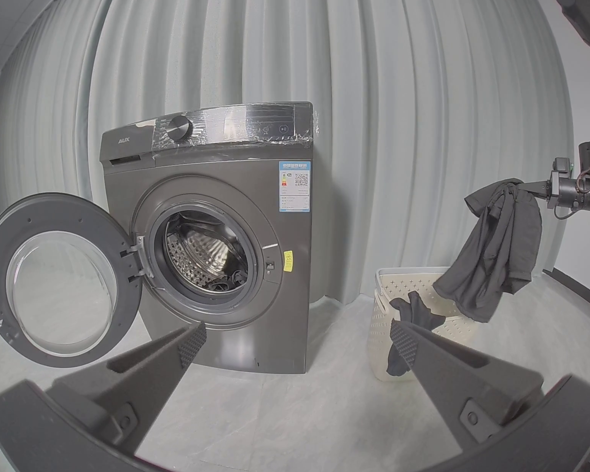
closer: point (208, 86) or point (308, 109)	Point (308, 109)
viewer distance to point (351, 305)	103cm
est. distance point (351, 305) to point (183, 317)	82cm
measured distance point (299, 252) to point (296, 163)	20cm
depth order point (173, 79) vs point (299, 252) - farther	Point (173, 79)
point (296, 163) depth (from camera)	40cm
